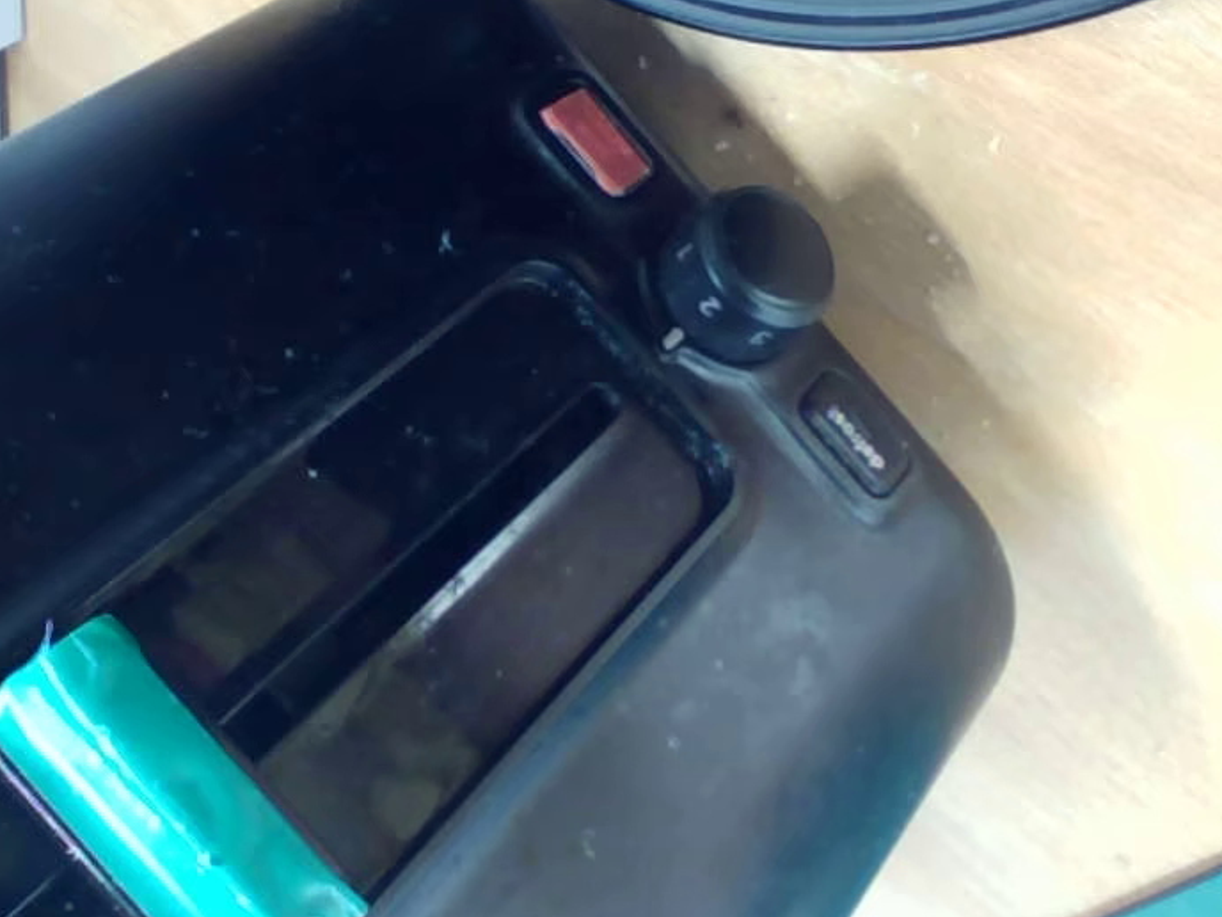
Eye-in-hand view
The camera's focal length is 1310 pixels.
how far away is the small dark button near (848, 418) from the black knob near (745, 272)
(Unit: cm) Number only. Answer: 4.5
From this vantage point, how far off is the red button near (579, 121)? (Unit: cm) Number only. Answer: 28.6
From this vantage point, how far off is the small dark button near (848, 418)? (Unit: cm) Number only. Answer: 28.8
